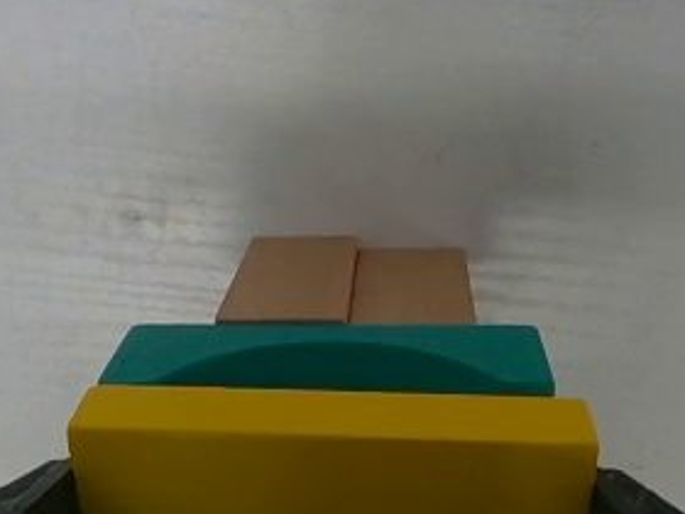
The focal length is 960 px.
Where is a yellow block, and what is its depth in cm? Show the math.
Location: (194, 473)
Endpoints: (78, 474), (591, 488)
Apparent size = sqrt((591 - 78)**2 + (488 - 474)**2) = 513 px
Physical size ~ 7.4 cm
Depth = focal length * physical size / apparent size = 960 * 7.4 / 513 = 13.8 cm
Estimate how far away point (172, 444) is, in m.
0.136
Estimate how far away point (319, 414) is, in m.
0.139
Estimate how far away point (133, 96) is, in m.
0.207
